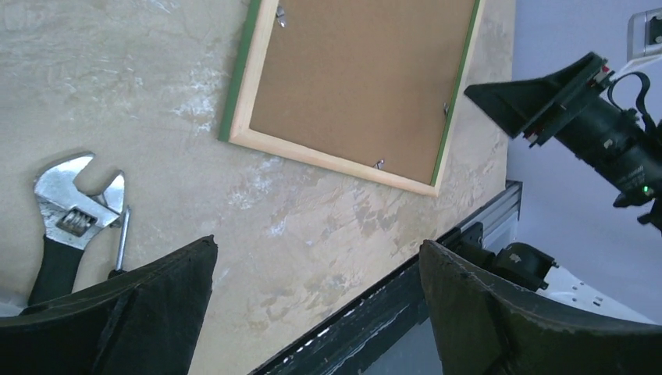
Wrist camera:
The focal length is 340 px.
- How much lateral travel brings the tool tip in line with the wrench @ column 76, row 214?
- From here, 16.0 cm to the left.
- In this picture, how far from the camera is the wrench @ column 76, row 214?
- About 21.5 cm.
